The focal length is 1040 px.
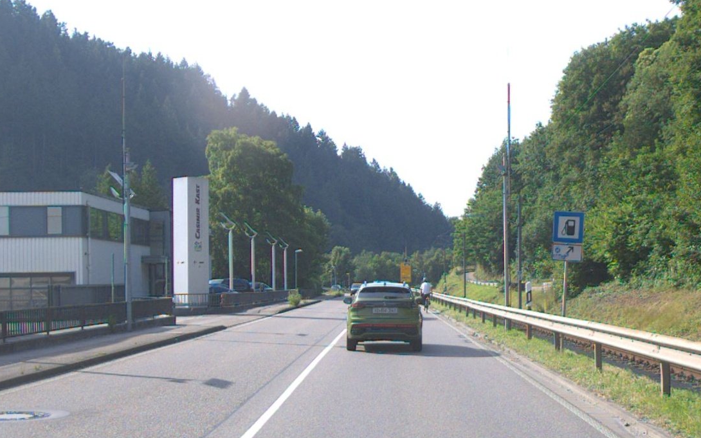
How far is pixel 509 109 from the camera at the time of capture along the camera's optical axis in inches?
1156

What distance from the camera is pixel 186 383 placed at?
621 inches

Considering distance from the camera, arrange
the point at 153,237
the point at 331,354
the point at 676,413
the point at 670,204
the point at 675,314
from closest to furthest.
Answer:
the point at 676,413, the point at 331,354, the point at 675,314, the point at 670,204, the point at 153,237

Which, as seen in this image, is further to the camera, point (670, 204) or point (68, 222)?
point (68, 222)

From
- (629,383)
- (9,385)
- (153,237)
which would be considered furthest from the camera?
(153,237)

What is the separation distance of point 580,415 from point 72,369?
9503mm

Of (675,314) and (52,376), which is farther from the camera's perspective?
(675,314)

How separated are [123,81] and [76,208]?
2711 centimetres

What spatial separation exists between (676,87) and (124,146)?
3463 centimetres

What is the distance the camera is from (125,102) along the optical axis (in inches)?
1169

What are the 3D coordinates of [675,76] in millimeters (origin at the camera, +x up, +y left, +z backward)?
(7363, -17679, -55967)

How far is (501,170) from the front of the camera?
29220 mm

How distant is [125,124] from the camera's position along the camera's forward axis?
1173 inches

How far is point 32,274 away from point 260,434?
156 feet

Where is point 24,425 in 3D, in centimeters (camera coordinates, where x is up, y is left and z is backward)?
(-209, 345, -1115)

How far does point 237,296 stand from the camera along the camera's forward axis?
52.0m

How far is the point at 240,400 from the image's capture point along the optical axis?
13354mm

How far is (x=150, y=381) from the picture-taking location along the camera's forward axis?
1600 centimetres

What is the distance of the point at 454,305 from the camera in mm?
52294

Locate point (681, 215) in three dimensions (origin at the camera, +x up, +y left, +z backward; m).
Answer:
(0.18, -14.40, -44.55)

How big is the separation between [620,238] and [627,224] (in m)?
0.86

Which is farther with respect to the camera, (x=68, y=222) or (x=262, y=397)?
(x=68, y=222)

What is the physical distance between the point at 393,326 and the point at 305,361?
295 cm
